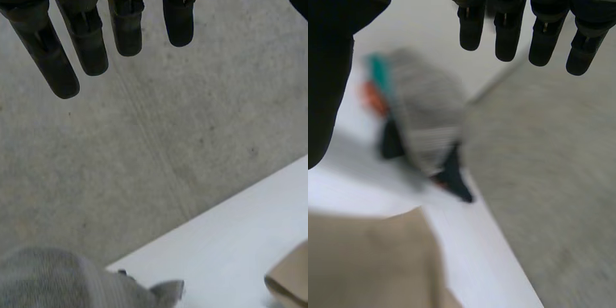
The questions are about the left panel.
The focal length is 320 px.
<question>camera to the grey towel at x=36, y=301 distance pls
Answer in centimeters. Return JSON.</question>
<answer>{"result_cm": 29.7}</answer>
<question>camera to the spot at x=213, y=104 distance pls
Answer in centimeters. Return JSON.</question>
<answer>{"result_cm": 73.1}</answer>
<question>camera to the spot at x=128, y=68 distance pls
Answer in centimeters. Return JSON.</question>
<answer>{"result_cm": 68.9}</answer>
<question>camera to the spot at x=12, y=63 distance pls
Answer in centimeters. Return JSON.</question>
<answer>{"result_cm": 64.1}</answer>
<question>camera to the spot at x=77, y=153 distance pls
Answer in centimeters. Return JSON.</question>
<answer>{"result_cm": 66.4}</answer>
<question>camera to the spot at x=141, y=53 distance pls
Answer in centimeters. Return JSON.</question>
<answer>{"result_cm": 69.5}</answer>
